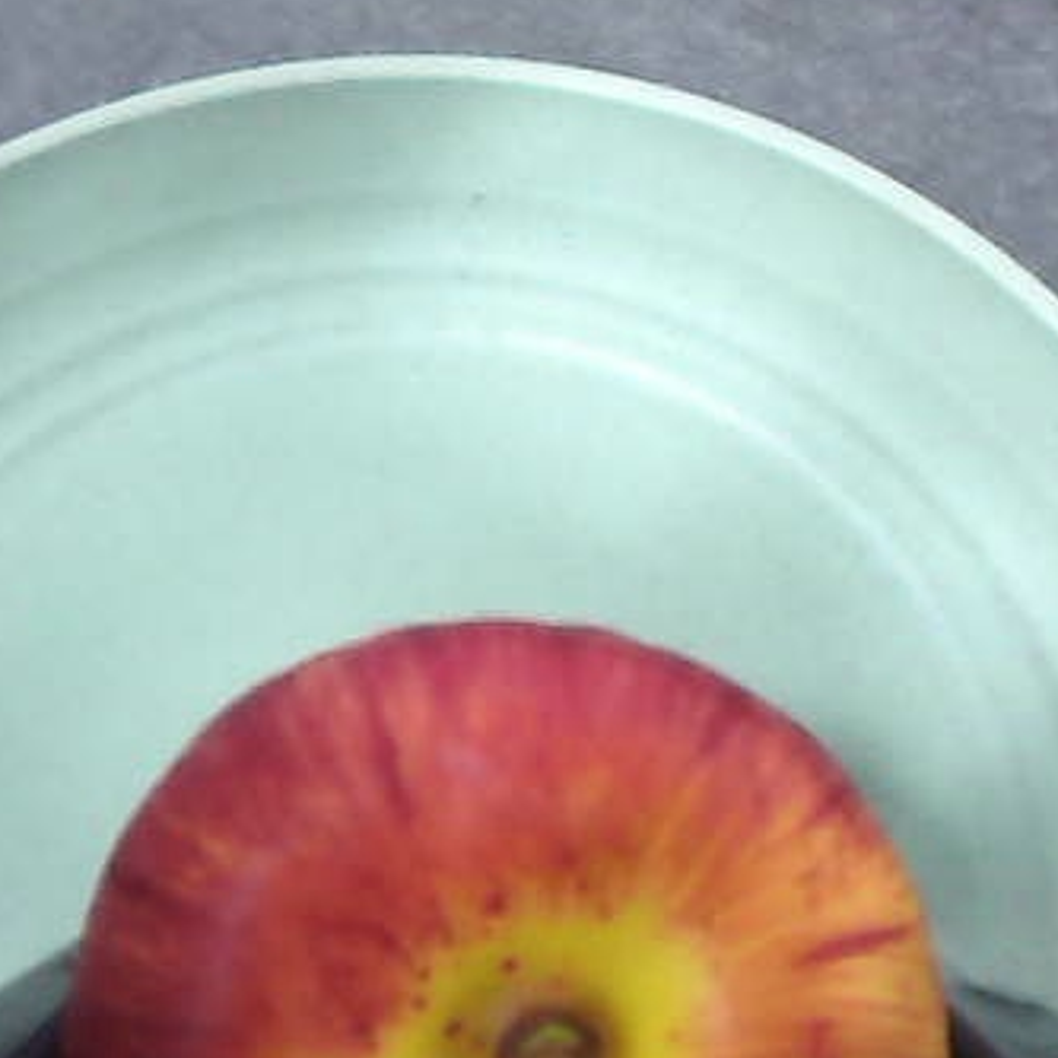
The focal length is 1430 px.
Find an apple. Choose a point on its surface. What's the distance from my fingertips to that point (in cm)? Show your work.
Where the fingertips would meet: at (510, 957), depth ~ 13.4 cm
Apple: at (503, 996), depth ~ 9.3 cm
Forward = object depth - fingertip depth = 9.3 - 13.4 = -4.1 cm
Right of the fingertips ~ 0.0 cm
Down from the fingertips ~ -0.5 cm
Straight-line distance = sqrt(forward**2 + right**2 + down**2) = sqrt((-4.1)**2 + 0.0**2 + (-0.5)**2) = 4.1 cm
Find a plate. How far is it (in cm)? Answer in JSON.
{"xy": [249, 370], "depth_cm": 19.4}
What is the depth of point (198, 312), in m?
0.19
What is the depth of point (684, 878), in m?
0.10
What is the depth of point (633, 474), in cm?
18.4
